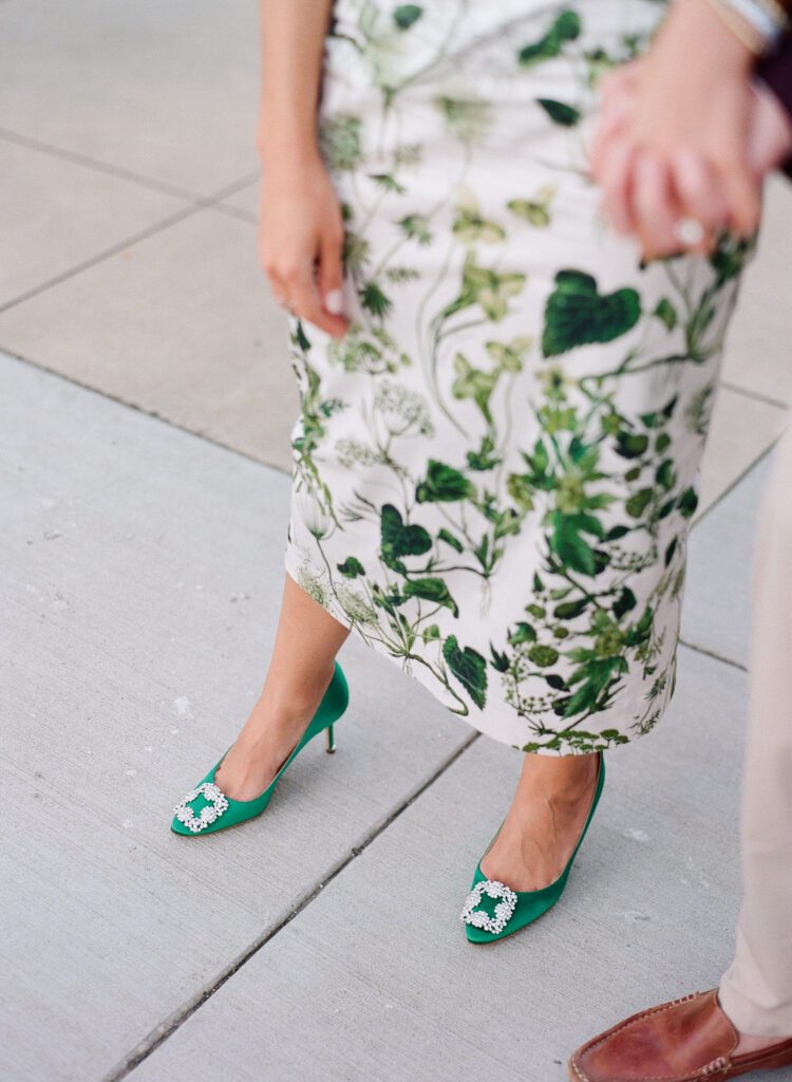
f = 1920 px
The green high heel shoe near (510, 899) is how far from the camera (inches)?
70.3
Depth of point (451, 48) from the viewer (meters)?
1.455
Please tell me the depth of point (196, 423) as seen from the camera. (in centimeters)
247.0
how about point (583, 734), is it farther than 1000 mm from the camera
Yes
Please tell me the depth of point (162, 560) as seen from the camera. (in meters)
2.202
